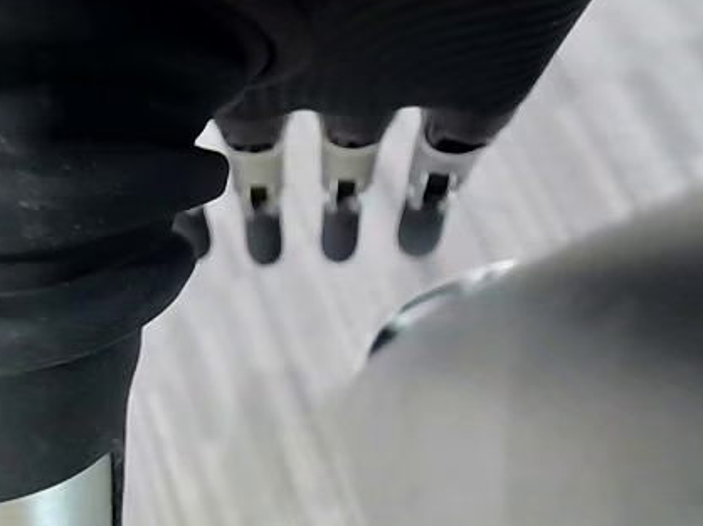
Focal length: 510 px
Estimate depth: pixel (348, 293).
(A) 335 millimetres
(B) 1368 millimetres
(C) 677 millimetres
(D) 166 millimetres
C
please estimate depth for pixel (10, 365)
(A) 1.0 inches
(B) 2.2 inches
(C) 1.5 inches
B
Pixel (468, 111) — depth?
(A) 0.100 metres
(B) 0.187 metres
A
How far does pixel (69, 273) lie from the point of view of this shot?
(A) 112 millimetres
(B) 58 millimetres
B
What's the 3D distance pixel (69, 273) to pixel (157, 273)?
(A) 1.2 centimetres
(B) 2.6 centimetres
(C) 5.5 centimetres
A
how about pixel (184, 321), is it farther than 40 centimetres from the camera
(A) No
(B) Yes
B
